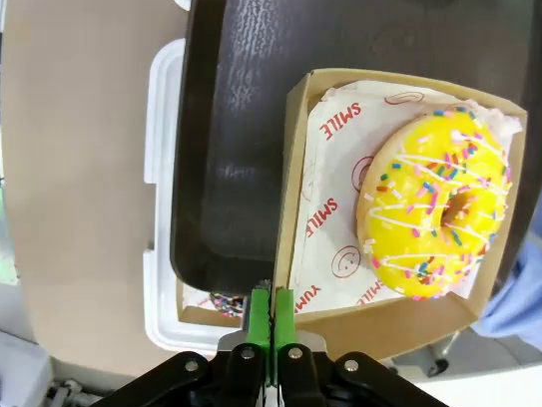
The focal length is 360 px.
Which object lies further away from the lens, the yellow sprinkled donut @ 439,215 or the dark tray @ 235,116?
the dark tray
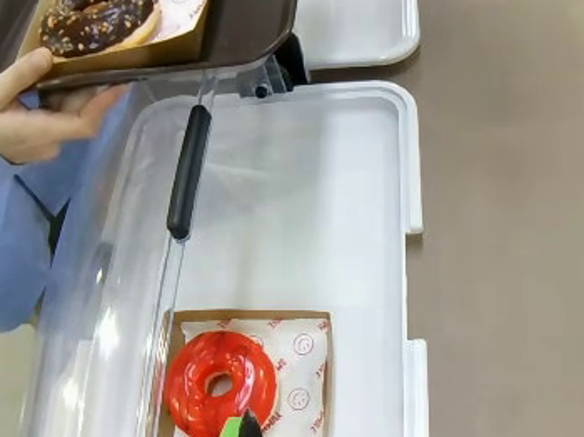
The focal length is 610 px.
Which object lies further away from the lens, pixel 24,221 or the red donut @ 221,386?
pixel 24,221
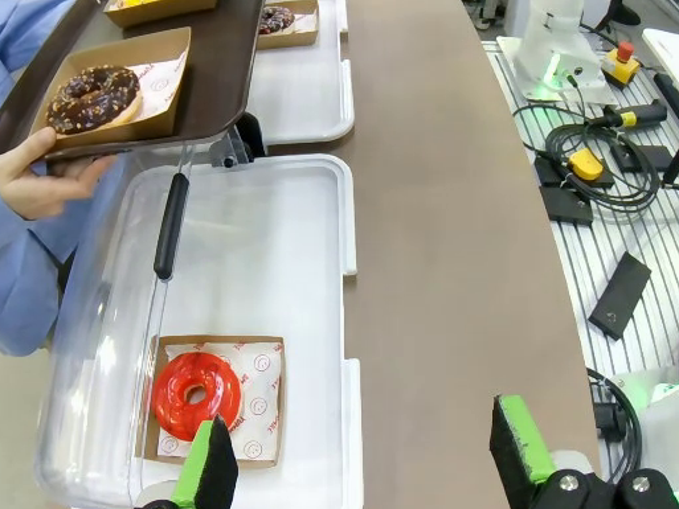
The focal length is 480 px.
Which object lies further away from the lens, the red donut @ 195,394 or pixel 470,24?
pixel 470,24
